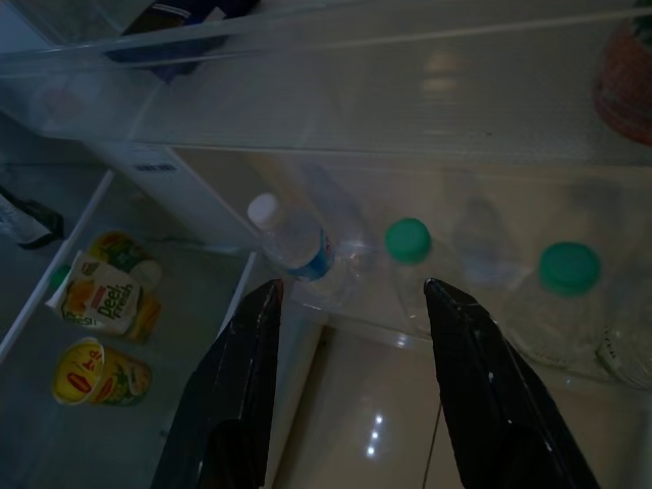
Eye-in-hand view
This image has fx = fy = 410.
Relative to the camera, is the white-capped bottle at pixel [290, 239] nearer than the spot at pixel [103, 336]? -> Yes
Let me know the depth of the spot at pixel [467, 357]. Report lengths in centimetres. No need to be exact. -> Its depth is about 8 cm.
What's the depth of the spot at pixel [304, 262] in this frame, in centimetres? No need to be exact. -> Close to 39 cm.
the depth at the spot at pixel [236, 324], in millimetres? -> Its depth is about 86 mm.
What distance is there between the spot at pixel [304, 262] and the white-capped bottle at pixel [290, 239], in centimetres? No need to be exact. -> Looks like 3 cm.
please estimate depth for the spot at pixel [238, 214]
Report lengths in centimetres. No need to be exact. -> The depth is 47 cm.
